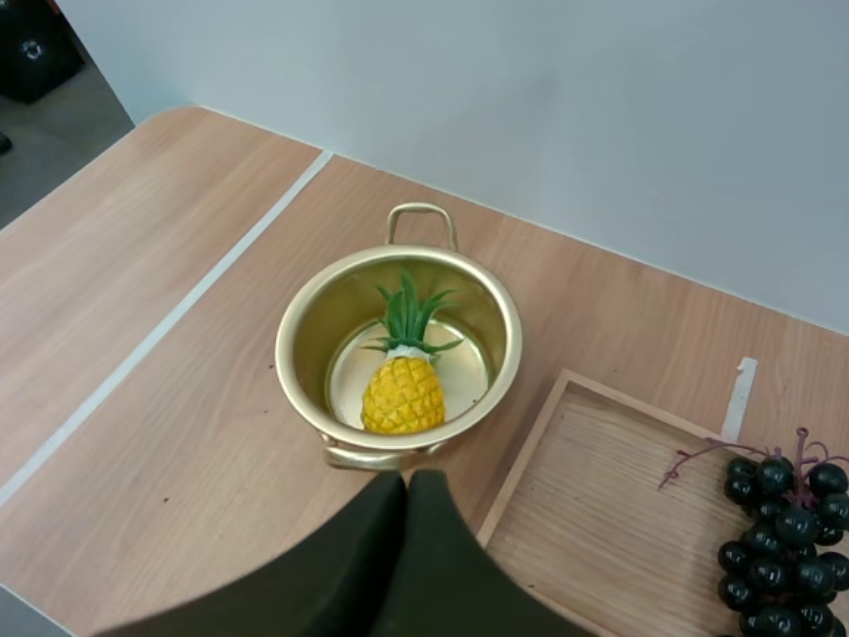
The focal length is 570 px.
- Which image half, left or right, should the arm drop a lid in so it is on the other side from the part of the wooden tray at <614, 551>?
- left
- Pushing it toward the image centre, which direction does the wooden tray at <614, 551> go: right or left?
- left
